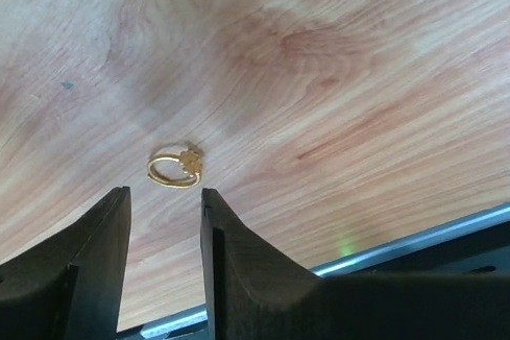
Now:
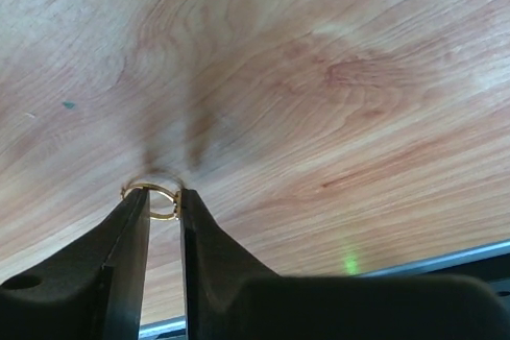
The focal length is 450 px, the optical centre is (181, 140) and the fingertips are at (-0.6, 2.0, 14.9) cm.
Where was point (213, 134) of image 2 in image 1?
[193, 108]
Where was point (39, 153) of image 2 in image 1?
[44, 134]
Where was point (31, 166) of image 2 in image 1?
[39, 147]
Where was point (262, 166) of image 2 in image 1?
[240, 139]
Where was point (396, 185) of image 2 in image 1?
[364, 154]
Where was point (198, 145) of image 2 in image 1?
[181, 120]
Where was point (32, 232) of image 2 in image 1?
[43, 217]
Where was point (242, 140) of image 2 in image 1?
[219, 113]
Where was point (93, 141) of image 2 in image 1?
[90, 120]
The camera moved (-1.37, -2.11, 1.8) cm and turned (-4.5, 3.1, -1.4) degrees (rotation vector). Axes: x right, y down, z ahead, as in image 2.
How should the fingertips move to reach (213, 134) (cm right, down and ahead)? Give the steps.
Same point in image 1: (193, 108)
Lens distortion: small
With the camera's turn undone = (193, 108) rotated by (4.5, -3.1, 1.4) degrees = (170, 72)
Disparity in y = 72 - 134 = -62 px
Pixels from centre = 72 - 140 = -68 px
Depth = (focal length * move down - pixels from centre * move ahead) / disparity = (450 * (-2.11) - (-68) * 1.8) / (-62) = (-949.5 - (-122.4)) / (-62) = -827.1 / (-62) = 13.3 cm
Right of the camera = (x - centre x) * depth / focal length = (213 - 181) * 13.3 / 450 = 0.9 cm
Down from the camera = (y - centre y) * depth / focal length = (134 - 140) * 13.3 / 450 = -0.2 cm
Offset = (right, down, depth) - fingertips = (0.9, -0.2, 13.3) - (-0.6, 2.0, 14.9) = (1.5, -2.2, -1.6) cm
Would the fingertips close on that exact spot? no
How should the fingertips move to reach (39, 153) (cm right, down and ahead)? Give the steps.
Same point in image 1: (44, 134)
Lens distortion: small
With the camera's turn undone = (44, 134) rotated by (4.5, -3.1, 1.4) degrees = (17, 94)
Disparity in y = 94 - 153 = -59 px
Pixels from centre = 94 - 140 = -46 px
Depth = (focal length * move down - pixels from centre * move ahead) / disparity = (450 * (-2.11) - (-46) * 1.8) / (-59) = (-949.5 - (-82.8)) / (-59) = -866.7 / (-59) = 14.7 cm
Right of the camera = (x - centre x) * depth / focal length = (39 - 181) * 14.7 / 450 = -4.6 cm
Down from the camera = (y - centre y) * depth / focal length = (153 - 140) * 14.7 / 450 = 0.4 cm
Offset = (right, down, depth) - fingertips = (-4.6, 0.4, 14.7) - (-0.6, 2.0, 14.9) = (-4.0, -1.6, -0.2) cm
Would the fingertips close on that exact spot? maybe
